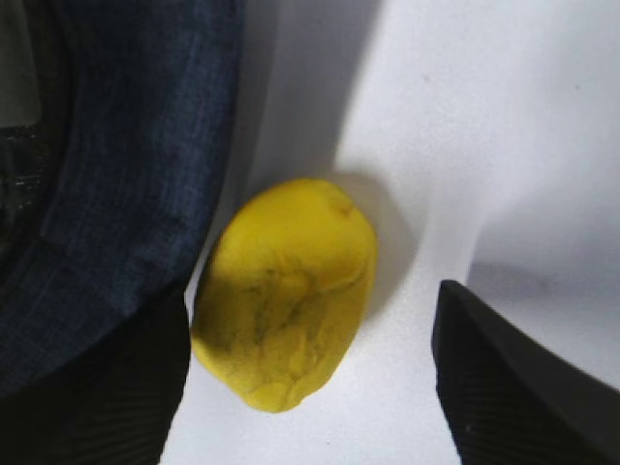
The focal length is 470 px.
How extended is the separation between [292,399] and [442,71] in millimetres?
96

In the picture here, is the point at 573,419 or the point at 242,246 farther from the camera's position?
the point at 242,246

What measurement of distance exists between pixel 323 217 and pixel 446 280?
37 millimetres

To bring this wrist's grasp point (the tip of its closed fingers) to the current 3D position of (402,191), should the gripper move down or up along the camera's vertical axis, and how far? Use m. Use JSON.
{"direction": "up", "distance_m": 0.032}

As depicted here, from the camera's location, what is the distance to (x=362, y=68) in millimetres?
137

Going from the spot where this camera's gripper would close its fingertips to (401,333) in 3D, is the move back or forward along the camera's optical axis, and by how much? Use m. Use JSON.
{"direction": "forward", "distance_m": 0.030}

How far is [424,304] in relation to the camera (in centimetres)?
14.5

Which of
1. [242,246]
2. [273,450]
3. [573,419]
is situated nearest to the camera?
[573,419]

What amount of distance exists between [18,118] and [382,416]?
0.144 m

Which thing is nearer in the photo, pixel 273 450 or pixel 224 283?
pixel 224 283

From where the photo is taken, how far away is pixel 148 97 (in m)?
0.135

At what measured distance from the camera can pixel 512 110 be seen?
0.122 metres

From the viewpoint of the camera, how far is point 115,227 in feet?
0.472

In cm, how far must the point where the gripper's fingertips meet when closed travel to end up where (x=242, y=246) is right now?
2.4

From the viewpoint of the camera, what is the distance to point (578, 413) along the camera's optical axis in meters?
0.066

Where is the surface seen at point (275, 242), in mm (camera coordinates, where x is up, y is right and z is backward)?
(-7, -9, -121)

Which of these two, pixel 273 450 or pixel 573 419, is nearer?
pixel 573 419

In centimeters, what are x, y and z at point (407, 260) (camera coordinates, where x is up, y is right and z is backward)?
(-1.4, 2.9, -14.4)

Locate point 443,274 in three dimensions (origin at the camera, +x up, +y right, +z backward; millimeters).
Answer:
(-18, 38, -140)

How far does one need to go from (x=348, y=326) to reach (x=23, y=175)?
4.09 inches

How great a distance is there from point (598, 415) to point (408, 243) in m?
0.080

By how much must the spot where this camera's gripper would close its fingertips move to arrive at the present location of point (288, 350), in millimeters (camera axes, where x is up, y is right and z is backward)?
(-10, -5, -2)

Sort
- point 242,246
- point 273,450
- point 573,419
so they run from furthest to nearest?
point 273,450 > point 242,246 > point 573,419

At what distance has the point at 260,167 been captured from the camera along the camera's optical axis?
161 mm

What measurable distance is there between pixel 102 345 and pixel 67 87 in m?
0.085

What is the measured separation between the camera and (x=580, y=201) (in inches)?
4.69

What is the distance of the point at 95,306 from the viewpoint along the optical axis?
0.477 ft
